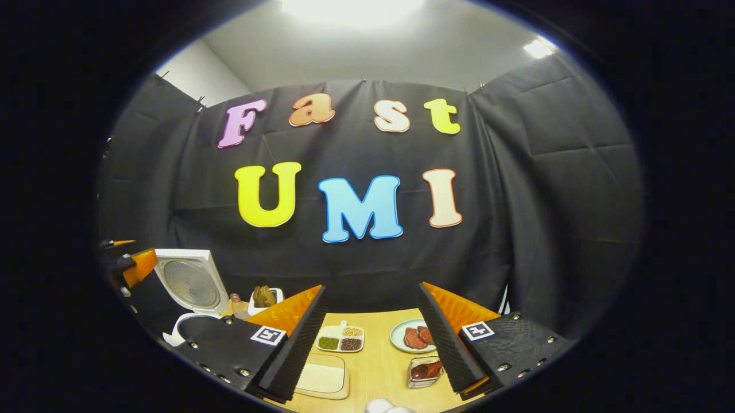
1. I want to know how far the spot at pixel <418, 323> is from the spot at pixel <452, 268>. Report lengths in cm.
36.3cm
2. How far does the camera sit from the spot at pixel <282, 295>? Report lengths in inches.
21.7in
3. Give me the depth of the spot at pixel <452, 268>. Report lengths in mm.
783mm
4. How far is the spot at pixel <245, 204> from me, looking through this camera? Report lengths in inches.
27.7in
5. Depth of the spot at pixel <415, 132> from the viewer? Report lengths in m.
0.862m
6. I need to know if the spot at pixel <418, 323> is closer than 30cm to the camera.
no
